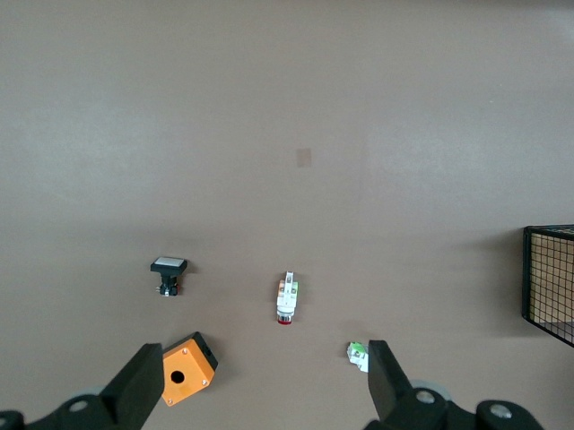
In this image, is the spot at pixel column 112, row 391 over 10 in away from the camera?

nope

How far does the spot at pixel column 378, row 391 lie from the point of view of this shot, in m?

0.133

